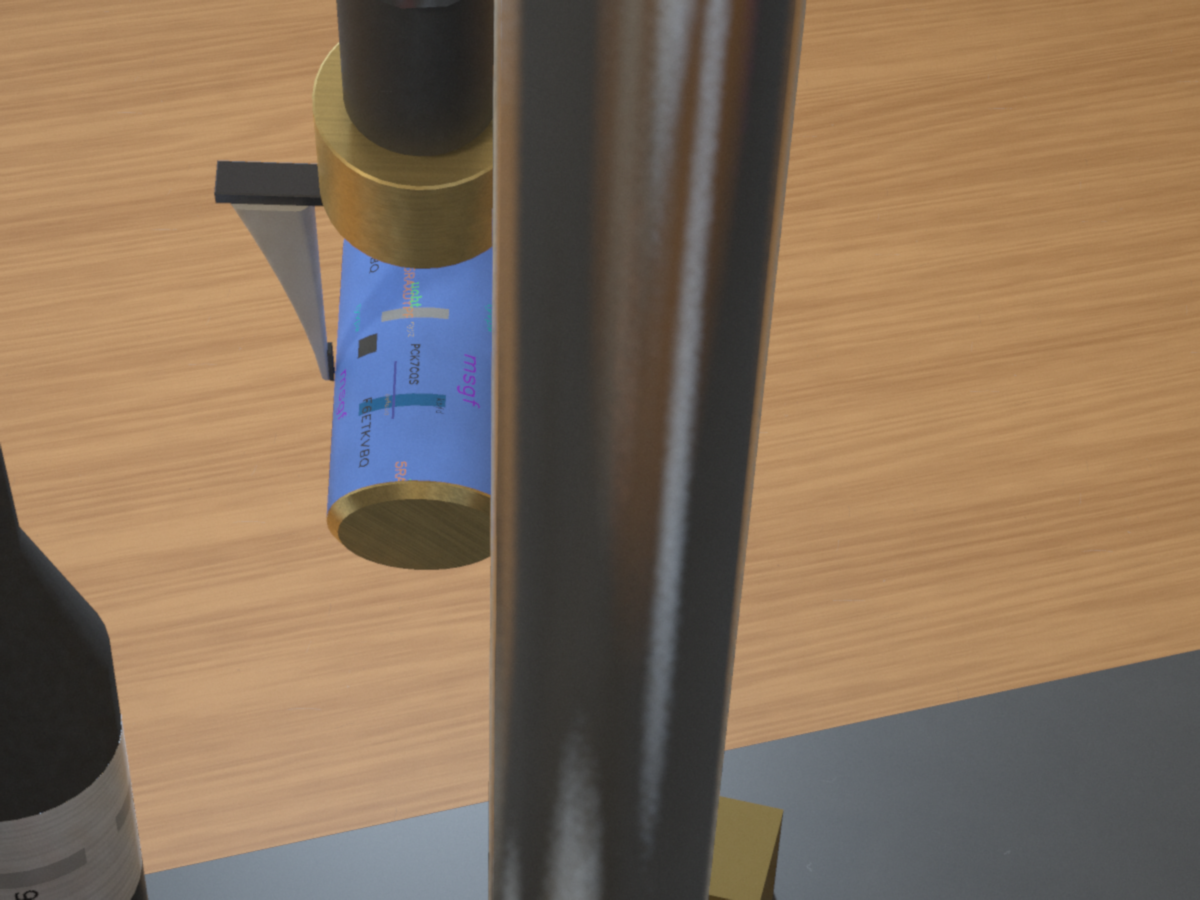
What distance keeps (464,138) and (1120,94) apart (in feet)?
6.741

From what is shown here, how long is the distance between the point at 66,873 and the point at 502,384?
0.405m

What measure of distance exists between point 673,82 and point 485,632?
5.081 feet

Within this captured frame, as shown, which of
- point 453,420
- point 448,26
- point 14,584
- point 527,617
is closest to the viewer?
point 527,617

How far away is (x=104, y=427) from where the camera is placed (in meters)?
2.089

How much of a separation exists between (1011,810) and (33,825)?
41.4 cm

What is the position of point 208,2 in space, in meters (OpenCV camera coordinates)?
(-0.458, -0.523, 2.698)

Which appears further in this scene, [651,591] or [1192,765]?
[1192,765]

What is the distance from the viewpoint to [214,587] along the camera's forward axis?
193.1 centimetres

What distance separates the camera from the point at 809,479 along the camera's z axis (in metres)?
2.062

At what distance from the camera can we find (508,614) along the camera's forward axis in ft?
1.530

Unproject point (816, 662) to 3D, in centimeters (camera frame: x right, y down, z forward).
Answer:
(17.7, 17.3, 188.3)

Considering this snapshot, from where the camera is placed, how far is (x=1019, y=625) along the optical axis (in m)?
1.924

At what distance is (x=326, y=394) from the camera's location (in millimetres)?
2136

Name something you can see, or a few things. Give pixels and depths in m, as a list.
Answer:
- can (412, 413): 0.787 m

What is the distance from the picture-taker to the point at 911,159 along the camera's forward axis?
97.59 inches

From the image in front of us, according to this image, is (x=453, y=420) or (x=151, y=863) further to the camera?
(x=151, y=863)

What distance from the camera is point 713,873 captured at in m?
0.865
